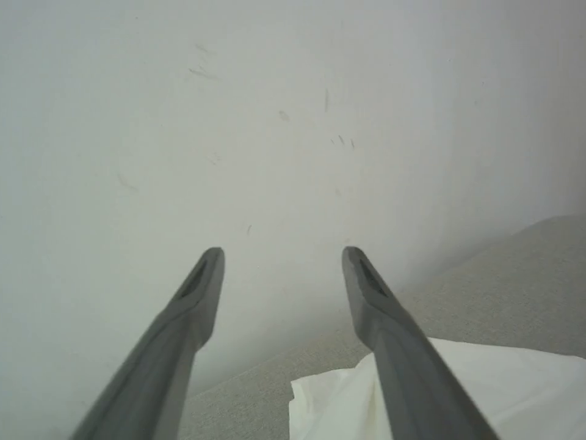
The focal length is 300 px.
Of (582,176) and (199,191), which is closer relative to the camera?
(199,191)

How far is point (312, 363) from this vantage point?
1.161 feet

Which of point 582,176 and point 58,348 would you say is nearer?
point 58,348

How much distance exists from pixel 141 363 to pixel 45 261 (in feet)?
1.221

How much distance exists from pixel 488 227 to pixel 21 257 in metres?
0.736

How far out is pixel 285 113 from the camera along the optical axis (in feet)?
1.213

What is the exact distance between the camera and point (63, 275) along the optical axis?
34.9 cm

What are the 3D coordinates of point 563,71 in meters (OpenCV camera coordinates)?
(0.483, -0.265, 0.510)

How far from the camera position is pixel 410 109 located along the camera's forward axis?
1.408 feet

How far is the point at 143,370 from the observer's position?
6.2cm

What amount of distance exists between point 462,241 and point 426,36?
37.0 centimetres

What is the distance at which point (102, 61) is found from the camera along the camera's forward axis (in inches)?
11.33

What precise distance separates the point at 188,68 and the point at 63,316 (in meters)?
0.334

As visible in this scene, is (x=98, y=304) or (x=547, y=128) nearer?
(x=98, y=304)

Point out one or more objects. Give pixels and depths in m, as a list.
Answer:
- wall [149,123]: 0.322 m

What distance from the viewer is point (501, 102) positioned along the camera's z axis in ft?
1.588

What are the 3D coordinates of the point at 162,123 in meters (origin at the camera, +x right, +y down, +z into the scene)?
(-0.144, -0.105, 0.327)

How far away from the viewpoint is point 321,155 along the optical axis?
16.02 inches
